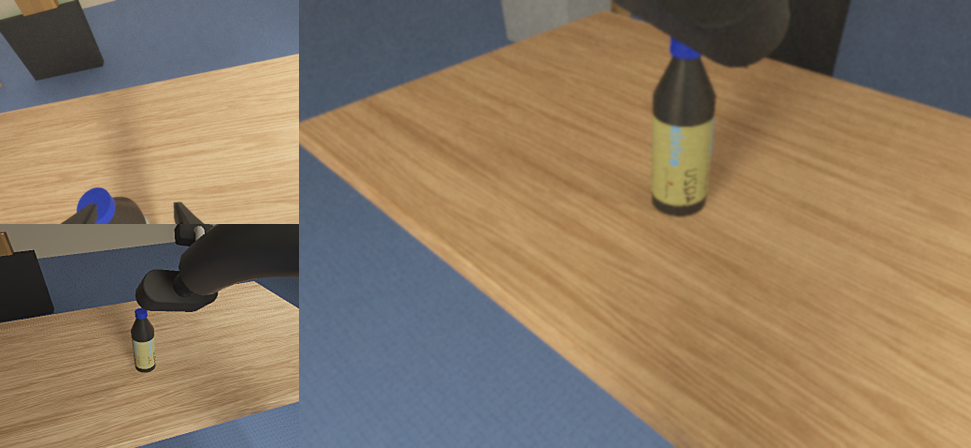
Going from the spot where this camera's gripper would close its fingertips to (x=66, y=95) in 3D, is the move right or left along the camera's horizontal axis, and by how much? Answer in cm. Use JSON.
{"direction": "left", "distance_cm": 84.6}

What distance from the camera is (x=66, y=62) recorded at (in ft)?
8.012

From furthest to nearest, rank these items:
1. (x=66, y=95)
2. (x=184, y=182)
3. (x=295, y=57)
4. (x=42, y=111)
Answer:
(x=66, y=95), (x=42, y=111), (x=295, y=57), (x=184, y=182)

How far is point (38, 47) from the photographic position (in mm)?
2309

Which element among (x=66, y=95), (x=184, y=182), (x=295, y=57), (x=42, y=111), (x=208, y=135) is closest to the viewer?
(x=184, y=182)

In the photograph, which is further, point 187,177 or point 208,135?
point 208,135

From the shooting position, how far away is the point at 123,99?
55.6 centimetres

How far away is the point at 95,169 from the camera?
42.2 centimetres

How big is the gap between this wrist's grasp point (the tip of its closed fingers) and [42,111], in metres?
0.527

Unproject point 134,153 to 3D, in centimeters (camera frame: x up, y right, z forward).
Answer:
(-8.2, -3.0, 43.0)

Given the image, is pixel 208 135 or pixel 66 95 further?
pixel 66 95

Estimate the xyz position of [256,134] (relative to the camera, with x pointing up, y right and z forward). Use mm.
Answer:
(-41, 199, 399)

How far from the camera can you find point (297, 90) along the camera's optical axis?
1.478ft

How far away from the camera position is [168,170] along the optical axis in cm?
38.6

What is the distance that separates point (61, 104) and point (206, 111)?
39.4 centimetres

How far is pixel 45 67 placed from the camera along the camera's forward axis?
8.135 ft

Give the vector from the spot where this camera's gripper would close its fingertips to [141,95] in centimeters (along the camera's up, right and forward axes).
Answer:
(11.7, -0.9, 39.2)

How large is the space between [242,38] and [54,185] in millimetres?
2365

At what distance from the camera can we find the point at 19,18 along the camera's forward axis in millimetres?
2088

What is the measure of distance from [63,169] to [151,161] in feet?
0.603

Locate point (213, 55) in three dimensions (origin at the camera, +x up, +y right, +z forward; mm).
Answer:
(567, 642, 2163)

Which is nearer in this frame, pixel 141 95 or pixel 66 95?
pixel 141 95

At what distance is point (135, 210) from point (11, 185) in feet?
1.156

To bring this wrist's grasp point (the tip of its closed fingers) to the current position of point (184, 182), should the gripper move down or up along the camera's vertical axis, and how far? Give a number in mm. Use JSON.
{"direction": "down", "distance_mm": 46}

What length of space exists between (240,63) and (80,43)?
1.625 metres

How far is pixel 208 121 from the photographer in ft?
1.458

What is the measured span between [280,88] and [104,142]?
40.0 cm
